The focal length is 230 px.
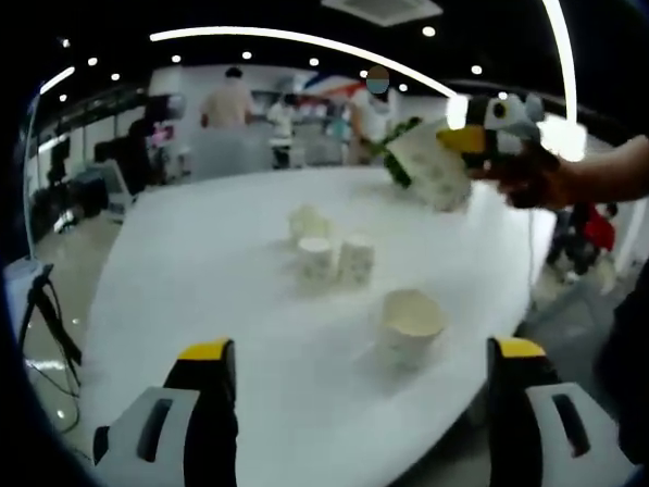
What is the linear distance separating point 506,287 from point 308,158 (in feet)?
8.746

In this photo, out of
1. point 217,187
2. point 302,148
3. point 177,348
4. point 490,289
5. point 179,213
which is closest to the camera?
point 177,348

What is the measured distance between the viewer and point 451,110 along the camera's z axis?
4.530 metres

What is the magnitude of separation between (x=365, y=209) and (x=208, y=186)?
0.687 meters

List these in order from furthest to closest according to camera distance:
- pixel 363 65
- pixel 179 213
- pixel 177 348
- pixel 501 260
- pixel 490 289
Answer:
pixel 363 65
pixel 179 213
pixel 501 260
pixel 490 289
pixel 177 348

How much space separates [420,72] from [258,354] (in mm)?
5852

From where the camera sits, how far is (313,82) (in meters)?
4.560

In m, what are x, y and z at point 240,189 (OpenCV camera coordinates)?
(-0.339, -0.212, 0.871)

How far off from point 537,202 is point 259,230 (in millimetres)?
559

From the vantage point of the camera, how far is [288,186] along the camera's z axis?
3.025 feet

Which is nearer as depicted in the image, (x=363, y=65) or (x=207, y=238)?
(x=207, y=238)

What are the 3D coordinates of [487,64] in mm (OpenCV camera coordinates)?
(2903, -3445, 2540)

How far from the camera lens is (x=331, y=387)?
0.227 meters

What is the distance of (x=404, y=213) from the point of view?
0.737 metres

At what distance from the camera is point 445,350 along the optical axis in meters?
0.267

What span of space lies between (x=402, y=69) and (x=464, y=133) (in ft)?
16.514

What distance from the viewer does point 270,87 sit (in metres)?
4.197

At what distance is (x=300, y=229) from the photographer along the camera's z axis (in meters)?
0.402

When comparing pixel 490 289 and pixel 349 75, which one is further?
pixel 349 75

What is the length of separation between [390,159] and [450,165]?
719mm

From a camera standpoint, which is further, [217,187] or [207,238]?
[217,187]

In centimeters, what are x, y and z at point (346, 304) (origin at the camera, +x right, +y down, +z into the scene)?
(3.3, 9.6, 35.2)

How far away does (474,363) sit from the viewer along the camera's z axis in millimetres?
238
